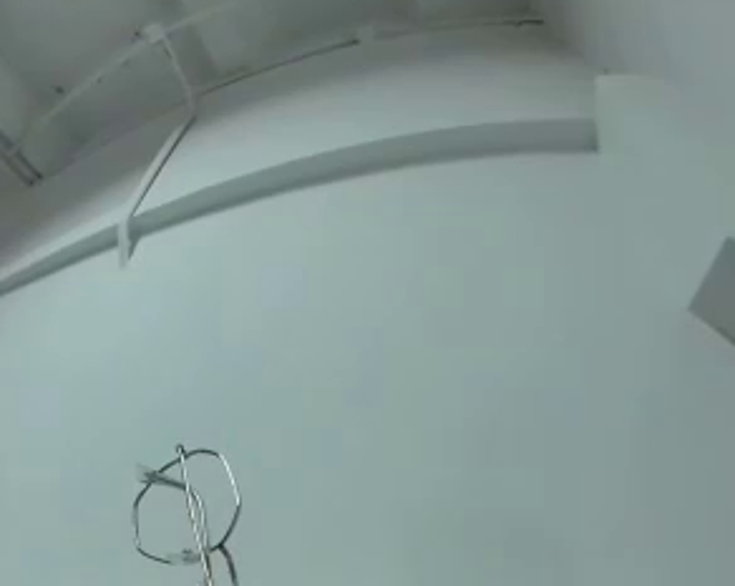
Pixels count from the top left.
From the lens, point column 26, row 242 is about 132.6 cm away.
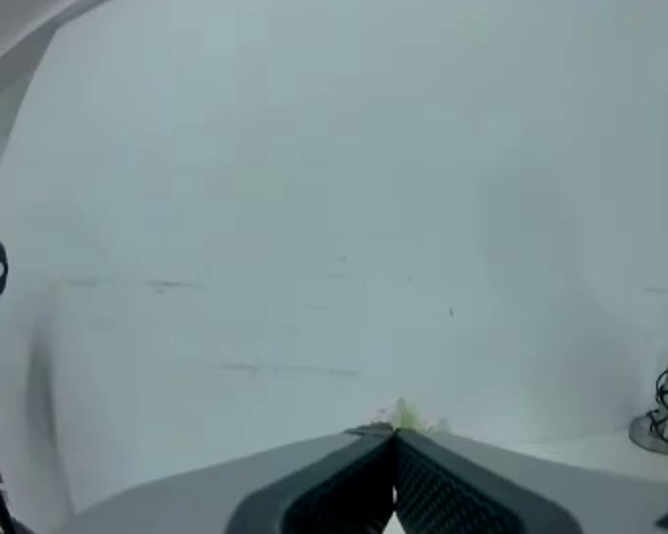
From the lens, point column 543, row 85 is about 50.3 cm away.
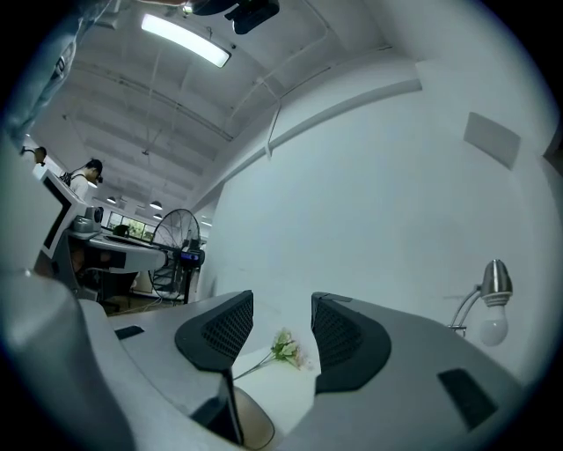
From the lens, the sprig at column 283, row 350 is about 38.1 cm away.
